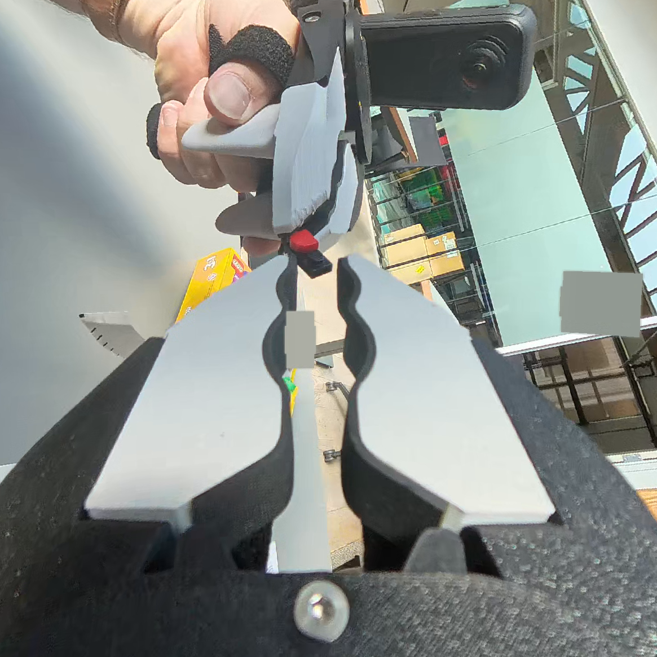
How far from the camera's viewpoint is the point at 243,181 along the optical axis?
212 mm

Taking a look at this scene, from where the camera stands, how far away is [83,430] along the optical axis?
0.243ft

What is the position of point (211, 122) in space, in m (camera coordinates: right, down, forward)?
(-0.046, -0.081, 0.171)

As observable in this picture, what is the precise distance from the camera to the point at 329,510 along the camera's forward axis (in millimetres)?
2247

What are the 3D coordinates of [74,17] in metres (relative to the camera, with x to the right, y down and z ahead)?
(-0.232, -0.285, 0.390)

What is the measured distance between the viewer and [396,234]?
458.4cm

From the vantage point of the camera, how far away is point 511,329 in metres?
3.841

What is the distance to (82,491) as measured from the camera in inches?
2.60

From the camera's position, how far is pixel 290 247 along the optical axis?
14.7cm

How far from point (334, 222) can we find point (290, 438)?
0.108m

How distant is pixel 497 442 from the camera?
0.247ft

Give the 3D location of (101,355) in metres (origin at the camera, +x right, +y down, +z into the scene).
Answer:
(-0.176, 0.019, 0.350)

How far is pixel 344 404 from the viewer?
107.11 inches
